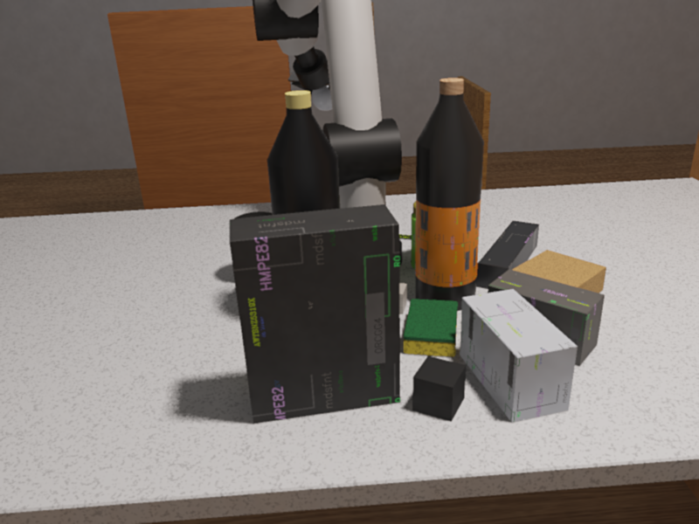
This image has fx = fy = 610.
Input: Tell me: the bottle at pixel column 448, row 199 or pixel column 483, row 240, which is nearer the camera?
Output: The bottle at pixel column 448, row 199.
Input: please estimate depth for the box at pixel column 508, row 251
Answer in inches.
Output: 37 inches.
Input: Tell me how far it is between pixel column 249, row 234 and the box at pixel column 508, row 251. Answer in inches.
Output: 19 inches.
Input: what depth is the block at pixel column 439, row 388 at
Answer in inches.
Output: 25 inches.
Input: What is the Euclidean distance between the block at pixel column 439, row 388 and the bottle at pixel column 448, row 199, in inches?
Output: 10 inches.
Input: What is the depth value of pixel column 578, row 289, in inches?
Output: 29 inches.
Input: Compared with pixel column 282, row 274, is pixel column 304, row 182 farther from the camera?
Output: Yes.
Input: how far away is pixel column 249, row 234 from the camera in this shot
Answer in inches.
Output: 23 inches.
